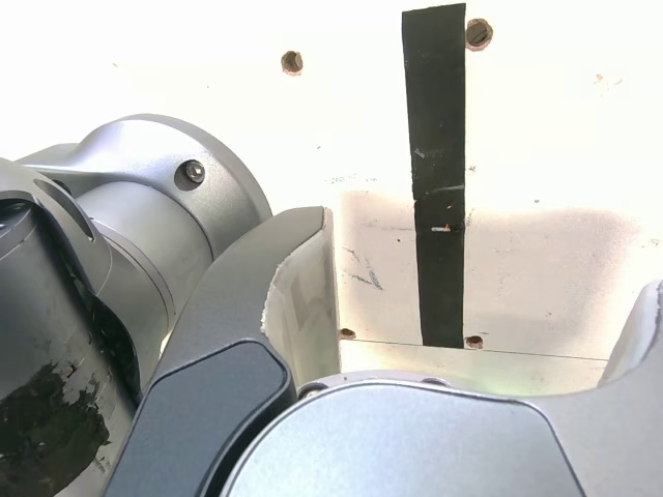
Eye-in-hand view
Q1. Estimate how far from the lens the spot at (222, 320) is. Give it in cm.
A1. 7.9

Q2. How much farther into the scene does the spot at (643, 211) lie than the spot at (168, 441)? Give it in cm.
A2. 8.4

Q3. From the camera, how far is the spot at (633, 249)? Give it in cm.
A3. 15.3

